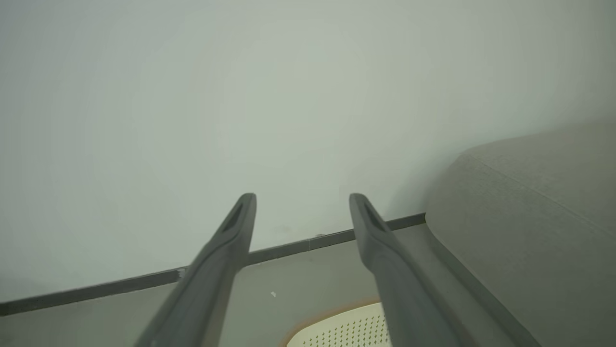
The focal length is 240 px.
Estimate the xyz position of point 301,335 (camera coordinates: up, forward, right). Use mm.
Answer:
(-279, 385, -9)

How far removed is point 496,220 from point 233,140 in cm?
54.0

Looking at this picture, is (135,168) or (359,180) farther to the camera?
(359,180)

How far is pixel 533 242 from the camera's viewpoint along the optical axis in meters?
0.375

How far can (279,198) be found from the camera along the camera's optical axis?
0.599m

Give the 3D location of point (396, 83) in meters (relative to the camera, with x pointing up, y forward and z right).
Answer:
(0.183, 0.518, 0.195)

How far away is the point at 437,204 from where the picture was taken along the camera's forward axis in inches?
23.01

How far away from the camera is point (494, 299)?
46.6 cm

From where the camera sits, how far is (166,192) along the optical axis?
0.513m

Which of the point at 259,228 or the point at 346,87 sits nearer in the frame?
the point at 346,87

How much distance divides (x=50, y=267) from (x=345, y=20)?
87.0 cm

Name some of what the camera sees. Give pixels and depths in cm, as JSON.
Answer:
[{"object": "basket", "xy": [342, 328], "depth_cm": 42.0}]

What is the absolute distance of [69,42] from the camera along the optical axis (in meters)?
0.345

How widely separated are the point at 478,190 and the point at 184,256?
28.09 inches

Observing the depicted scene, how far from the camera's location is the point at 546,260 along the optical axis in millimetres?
355

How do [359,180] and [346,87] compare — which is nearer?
[346,87]

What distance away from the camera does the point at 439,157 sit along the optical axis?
66.6 cm

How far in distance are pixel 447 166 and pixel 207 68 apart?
676mm
